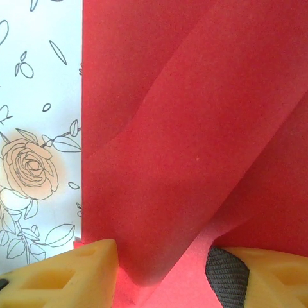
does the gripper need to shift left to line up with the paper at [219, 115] No.
